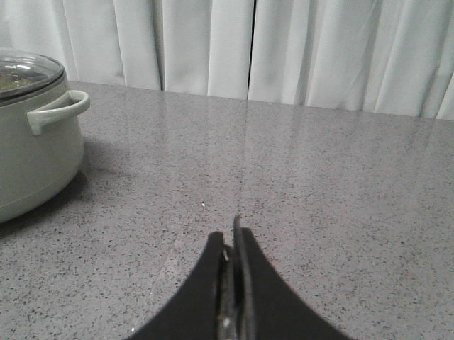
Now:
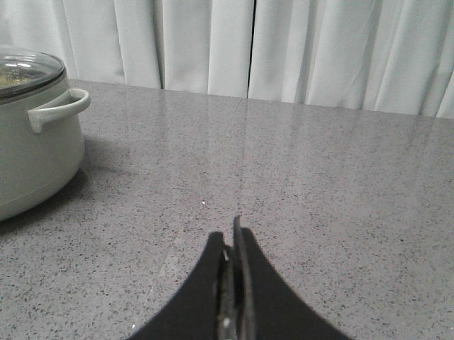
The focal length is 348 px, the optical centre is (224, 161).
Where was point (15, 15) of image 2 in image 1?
[15, 17]
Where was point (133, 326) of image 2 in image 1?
[132, 329]
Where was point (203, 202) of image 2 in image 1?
[203, 204]
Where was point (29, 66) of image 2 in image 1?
[28, 68]
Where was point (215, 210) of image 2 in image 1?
[215, 212]
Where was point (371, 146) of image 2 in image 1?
[371, 148]
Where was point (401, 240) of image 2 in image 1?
[402, 242]
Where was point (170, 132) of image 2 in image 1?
[170, 133]
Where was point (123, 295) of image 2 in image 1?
[122, 297]
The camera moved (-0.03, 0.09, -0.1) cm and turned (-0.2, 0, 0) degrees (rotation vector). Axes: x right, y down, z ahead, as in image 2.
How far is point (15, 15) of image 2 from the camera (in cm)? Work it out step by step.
In image 1: (15, 17)
Lens distortion: small
Corrected for the turn = (15, 17) rotated by (0.2, 0, 0) degrees = (15, 16)
Shift in y = 16 - 15 = 1 px, too small to triangulate
Depth ≈ 79.6 cm
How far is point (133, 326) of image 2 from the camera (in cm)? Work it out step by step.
In image 1: (132, 329)
Lens distortion: small
Corrected for the turn = (132, 329) rotated by (0.2, 0, 0) degrees = (132, 328)
Shift in y = 328 - 326 = 2 px, too small to triangulate
Depth ≈ 27.9 cm
